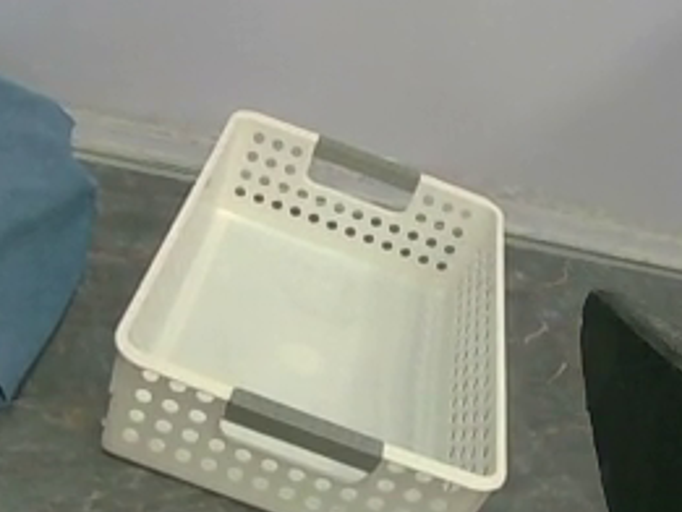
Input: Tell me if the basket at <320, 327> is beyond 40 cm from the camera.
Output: yes
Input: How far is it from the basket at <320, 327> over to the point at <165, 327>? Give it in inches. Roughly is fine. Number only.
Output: 4
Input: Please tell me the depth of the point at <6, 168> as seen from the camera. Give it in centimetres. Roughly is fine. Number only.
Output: 65
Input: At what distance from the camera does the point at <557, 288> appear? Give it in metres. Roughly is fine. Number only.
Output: 0.85
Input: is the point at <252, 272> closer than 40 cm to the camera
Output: no
